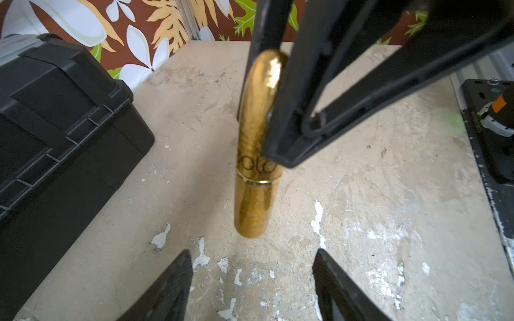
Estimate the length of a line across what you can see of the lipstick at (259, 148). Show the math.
Physical size ≈ 7.4 cm
Edge pixels: (256, 238), (264, 51)
Apparent size = √((264 − 256)² + (238 − 51)²) = 187 px
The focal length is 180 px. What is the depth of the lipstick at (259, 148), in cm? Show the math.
Depth = focal length × physical size / apparent size = 180 × 7.4 / 187 = 7.1 cm
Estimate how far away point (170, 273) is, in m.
0.075
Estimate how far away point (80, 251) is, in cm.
25.4
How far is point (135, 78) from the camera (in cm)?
53.8
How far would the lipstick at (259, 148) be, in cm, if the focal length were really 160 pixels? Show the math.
Depth = focal length × physical size / apparent size = 160 × 7.4 / 187 = 6.3 cm
